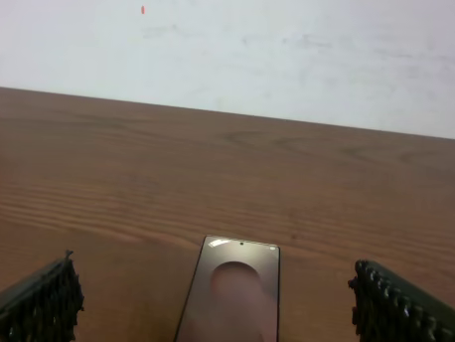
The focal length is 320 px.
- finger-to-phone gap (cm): 19.8
